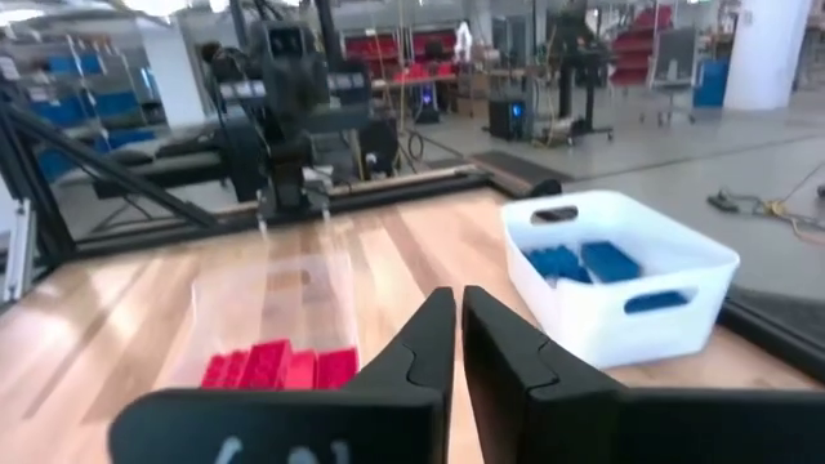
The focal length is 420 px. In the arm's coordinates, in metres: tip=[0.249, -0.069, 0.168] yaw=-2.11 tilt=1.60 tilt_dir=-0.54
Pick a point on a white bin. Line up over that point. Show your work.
White bin: at (670, 309)
Going straight down, the gripper lands: below the picture
Error right in the picture ≈ 0.167 m
Error up in the picture ≈ 0.176 m
Picture right, in the arm's axes = (cos(yaw), sin(yaw)) = (cos(-2.11), sin(-2.11)) = (-0.513, -0.858)
Picture up, in the arm's axes = (-sin(yaw), cos(yaw)) = (0.858, -0.513)
Move = error right × picture right + error up × picture up = 0.167 × (-0.513, -0.858) + 0.176 × (0.858, -0.513) = (0.065, -0.234) m
Target = tip + move = (0.249, -0.069) + (0.065, -0.234) = (0.314, -0.303) m
Length of the move = √(0.065² + (-0.234)²) = 0.243 m
Lined up before the move (within 0.02 m)? 0.243 ≥ 0.02, so no
